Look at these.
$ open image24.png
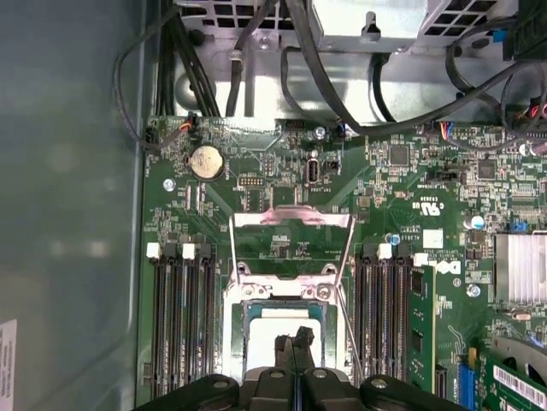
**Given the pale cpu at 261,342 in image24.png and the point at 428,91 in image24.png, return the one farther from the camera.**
the point at 428,91 in image24.png

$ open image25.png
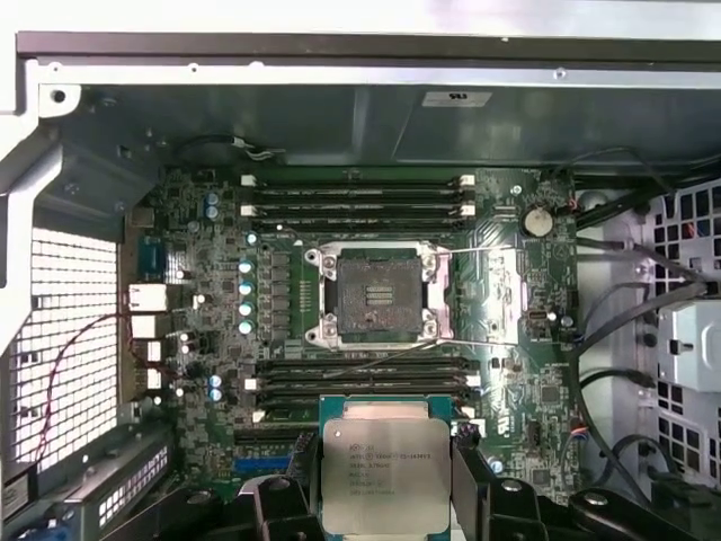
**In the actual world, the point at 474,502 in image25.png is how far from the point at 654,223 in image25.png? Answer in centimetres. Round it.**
30 centimetres

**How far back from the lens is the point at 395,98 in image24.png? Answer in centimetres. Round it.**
24 centimetres

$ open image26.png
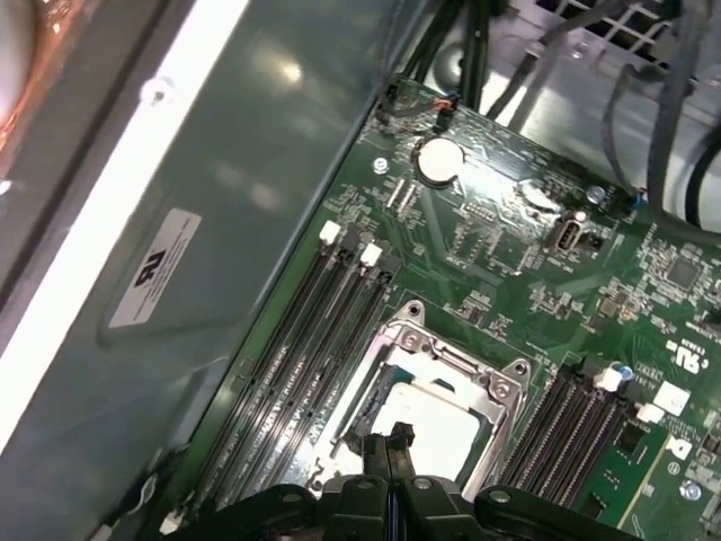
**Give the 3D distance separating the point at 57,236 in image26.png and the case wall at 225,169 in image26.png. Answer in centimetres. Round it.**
5 centimetres

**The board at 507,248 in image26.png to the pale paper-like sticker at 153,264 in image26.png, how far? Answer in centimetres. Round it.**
16 centimetres

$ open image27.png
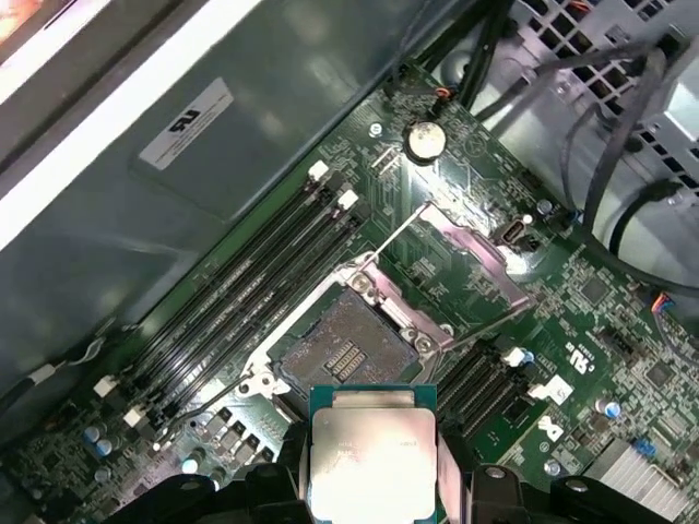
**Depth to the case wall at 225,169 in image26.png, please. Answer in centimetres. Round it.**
11 centimetres

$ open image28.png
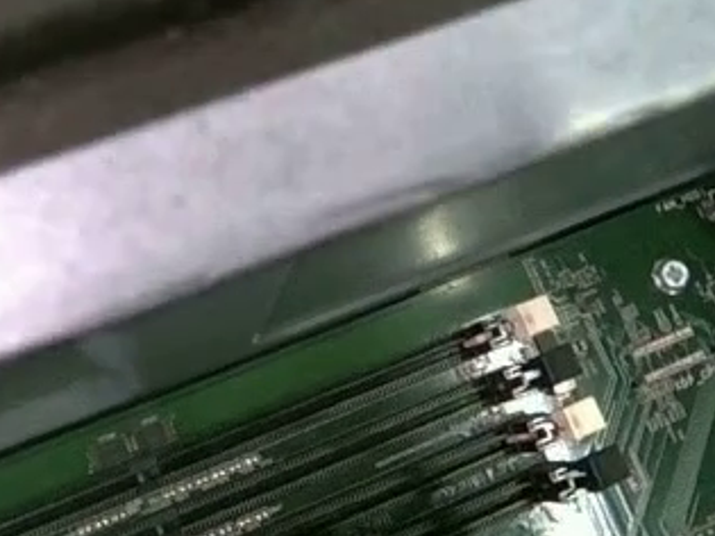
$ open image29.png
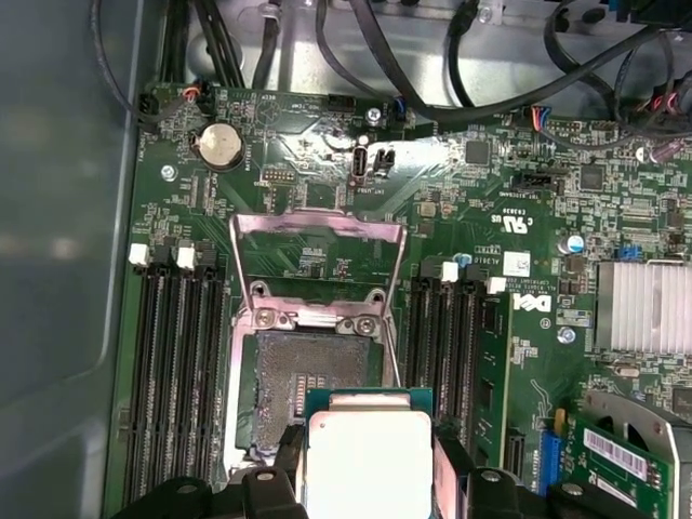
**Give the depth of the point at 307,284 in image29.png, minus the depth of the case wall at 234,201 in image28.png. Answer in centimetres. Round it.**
17 centimetres

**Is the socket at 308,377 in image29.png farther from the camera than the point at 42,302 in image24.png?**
yep

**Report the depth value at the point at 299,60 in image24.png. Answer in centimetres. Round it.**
23 centimetres

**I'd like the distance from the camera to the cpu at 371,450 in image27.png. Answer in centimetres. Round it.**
15 centimetres

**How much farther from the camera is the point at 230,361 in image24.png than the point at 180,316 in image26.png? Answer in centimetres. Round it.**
8 centimetres

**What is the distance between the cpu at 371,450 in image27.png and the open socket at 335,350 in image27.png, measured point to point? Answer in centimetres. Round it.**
8 centimetres

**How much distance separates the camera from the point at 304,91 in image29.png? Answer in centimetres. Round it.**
22 centimetres

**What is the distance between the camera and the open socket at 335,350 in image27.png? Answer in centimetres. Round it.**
23 centimetres

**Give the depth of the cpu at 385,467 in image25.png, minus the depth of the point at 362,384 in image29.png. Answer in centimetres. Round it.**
-5 centimetres

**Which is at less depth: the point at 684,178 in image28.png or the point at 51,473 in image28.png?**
the point at 51,473 in image28.png

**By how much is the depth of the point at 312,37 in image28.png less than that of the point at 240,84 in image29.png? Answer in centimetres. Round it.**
18 centimetres

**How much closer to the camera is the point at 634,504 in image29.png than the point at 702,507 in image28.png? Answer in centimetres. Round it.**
5 centimetres

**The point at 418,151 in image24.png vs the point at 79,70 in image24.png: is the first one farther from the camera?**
yep

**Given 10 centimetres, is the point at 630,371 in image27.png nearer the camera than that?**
nope

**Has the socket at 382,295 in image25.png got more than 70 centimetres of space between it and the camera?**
nope

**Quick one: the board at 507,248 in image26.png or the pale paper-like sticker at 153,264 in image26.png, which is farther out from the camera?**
the board

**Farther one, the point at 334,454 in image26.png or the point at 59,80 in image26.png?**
the point at 334,454 in image26.png

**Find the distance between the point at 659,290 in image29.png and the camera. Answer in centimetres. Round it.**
20 centimetres

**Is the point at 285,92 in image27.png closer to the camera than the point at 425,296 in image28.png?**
yep

